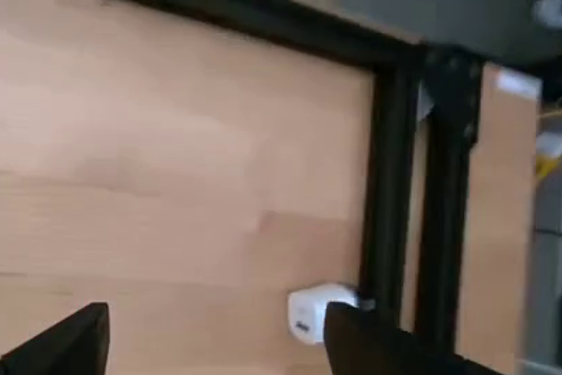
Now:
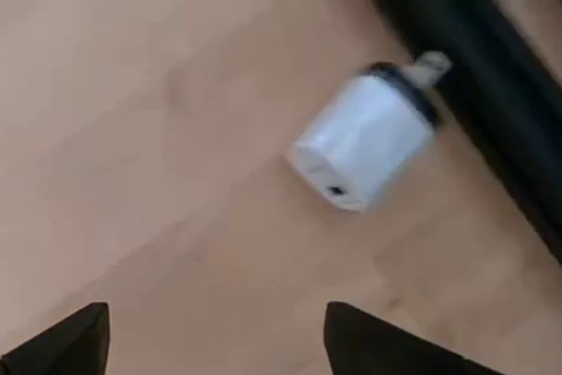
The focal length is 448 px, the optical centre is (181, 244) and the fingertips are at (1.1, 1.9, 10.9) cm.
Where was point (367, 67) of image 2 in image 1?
[343, 282]
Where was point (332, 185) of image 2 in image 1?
[303, 323]
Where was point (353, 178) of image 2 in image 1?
[318, 327]
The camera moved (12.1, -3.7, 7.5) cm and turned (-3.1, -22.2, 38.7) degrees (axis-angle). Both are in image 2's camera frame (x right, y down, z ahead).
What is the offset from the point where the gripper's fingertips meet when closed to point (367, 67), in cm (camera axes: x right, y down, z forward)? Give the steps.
In image 1: (343, 282)
Lens distortion: small
Without the rotation = (343, 282) rotated by (3.1, 22.2, -38.7) degrees = (546, 60)
Shift in x = 546 - 367 = 179 px
Pixels from centre = 546 - 181 = 365 px
Depth = (focal length * move right - pixels from centre * move ahead) / shift = (448 * 12.1 - 365 * 7.5) / 179 = (5420.8 - 2737.5) / 179 = 2683.3 / 179 = 15.0 cm
Right of the camera = (x - centre x) * depth / focal length = (367 - 181) * 15.0 / 448 = 6.2 cm
Down from the camera = (y - centre y) * depth / focal length = (67 - 244) * 15.0 / 448 = -5.9 cm
Offset = (right, down, depth) - fingertips = (6.2, -5.9, 15.0) - (1.1, 1.9, 10.9) = (5.1, -7.8, 4.1) cm
Would closing now pinch that exact spot? no
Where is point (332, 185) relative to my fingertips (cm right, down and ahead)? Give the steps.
In image 1: (303, 323)
Lens distortion: small
Without the rotation = (303, 323) rotated by (3.1, 22.2, -38.7) degrees = (530, 135)
Shift in x = 530 - 332 = 198 px
Pixels from centre = 530 - 181 = 349 px
Depth = (focal length * move right - pixels from centre * move ahead) / shift = (448 * 12.1 - 349 * 7.5) / 198 = (5420.8 - 2617.5) / 198 = 2803.3 / 198 = 14.2 cm
Right of the camera = (x - centre x) * depth / focal length = (332 - 181) * 14.2 / 448 = 4.8 cm
Down from the camera = (y - centre y) * depth / focal length = (185 - 244) * 14.2 / 448 = -1.9 cm
Offset = (right, down, depth) - fingertips = (4.8, -1.9, 14.2) - (1.1, 1.9, 10.9) = (3.7, -3.8, 3.3) cm
Would closing now pinch that exact spot? no
